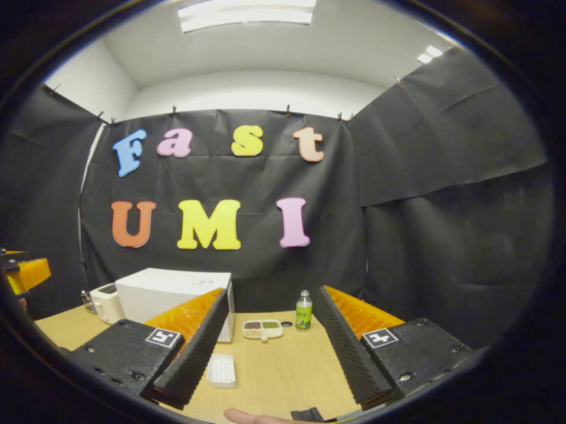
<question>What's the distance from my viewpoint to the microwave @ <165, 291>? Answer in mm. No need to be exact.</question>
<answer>472 millimeters</answer>
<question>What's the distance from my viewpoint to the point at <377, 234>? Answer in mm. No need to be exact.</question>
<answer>881 millimeters</answer>
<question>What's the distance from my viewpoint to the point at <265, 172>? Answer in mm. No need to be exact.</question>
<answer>1023 millimeters</answer>
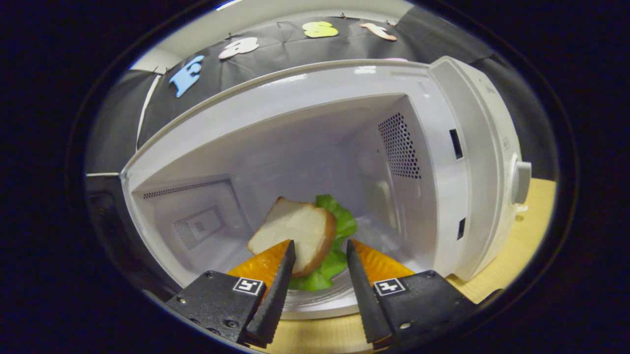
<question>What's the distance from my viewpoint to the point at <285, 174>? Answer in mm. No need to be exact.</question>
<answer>308 millimeters</answer>
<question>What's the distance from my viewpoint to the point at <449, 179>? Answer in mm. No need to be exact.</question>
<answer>81 millimeters</answer>
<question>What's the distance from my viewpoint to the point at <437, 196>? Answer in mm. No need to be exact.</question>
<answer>85 millimeters</answer>
